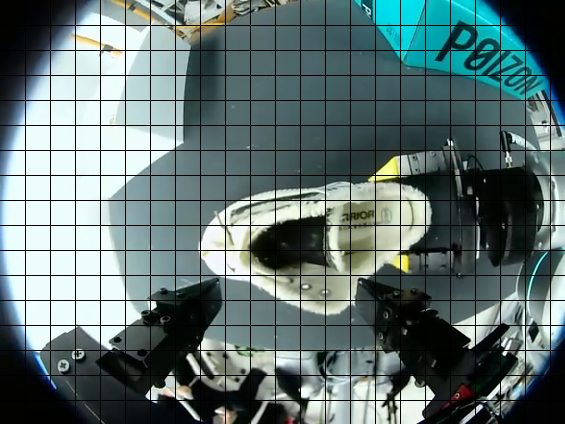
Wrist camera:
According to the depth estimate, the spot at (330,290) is 14.1 centimetres from the camera.
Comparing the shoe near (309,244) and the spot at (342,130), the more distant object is the spot at (342,130).
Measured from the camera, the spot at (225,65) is 23.7 centimetres away.
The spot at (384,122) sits 18.9 centimetres from the camera.
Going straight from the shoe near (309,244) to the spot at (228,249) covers 7.7 centimetres.
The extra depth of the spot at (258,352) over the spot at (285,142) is 90.4 centimetres.
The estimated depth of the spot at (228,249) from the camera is 17.1 centimetres.
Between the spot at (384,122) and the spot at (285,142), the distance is 13.1 centimetres.
